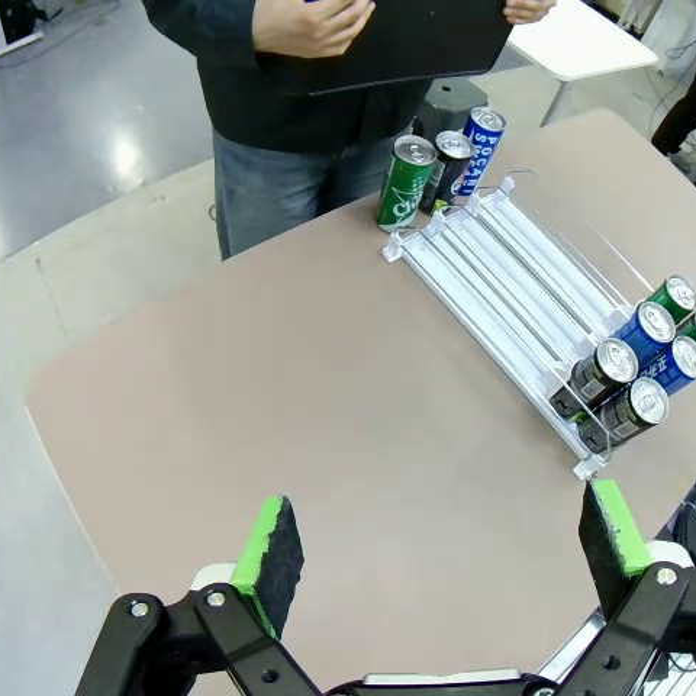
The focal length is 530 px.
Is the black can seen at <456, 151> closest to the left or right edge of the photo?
right

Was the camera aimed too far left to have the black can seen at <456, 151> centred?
yes

